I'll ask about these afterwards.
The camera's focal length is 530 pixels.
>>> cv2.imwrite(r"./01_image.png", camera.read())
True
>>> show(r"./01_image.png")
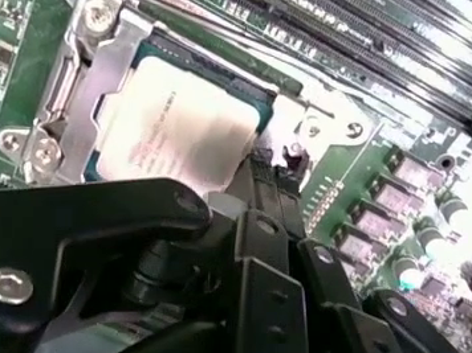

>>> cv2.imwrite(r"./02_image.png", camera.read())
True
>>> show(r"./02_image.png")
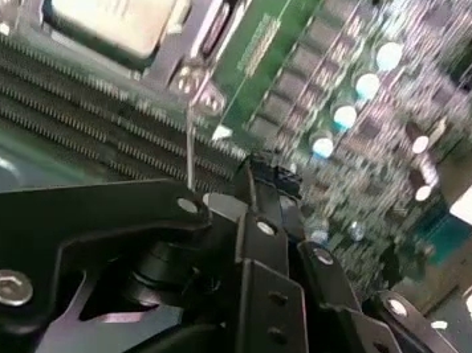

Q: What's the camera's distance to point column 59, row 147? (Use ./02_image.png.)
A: 221 millimeters
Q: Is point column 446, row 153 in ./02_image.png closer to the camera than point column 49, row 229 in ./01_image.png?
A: Nope
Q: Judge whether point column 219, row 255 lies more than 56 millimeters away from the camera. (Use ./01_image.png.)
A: Yep
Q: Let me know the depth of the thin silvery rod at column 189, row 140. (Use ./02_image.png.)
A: 215 millimeters
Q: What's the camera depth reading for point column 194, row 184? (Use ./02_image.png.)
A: 223 millimeters
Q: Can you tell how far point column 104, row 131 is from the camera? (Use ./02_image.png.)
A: 216 millimeters
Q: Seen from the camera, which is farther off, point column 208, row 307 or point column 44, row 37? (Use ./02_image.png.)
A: Point column 44, row 37
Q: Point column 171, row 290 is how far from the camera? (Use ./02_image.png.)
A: 108 millimeters
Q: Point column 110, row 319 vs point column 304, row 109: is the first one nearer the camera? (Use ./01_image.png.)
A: Yep
